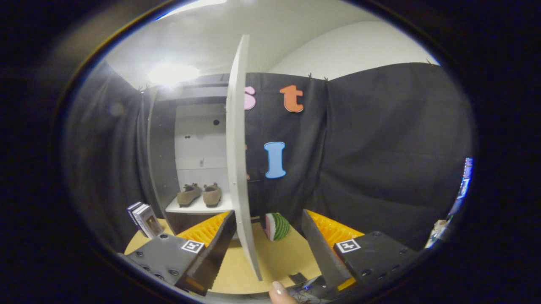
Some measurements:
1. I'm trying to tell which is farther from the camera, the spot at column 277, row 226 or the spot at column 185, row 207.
the spot at column 277, row 226
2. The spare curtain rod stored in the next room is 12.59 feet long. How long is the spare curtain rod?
The spare curtain rod is 12.59 feet long.
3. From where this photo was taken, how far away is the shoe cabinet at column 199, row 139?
approx. 69.4 centimeters
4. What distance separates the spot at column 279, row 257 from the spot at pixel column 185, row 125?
approx. 96.1 centimeters
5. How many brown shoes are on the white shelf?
Two shoes
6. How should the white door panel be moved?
Swing it slowly and gently, keeping fingers clear of its edges.
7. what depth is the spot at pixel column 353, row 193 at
approx. 74.4 centimeters
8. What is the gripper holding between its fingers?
Nothing is clearly held
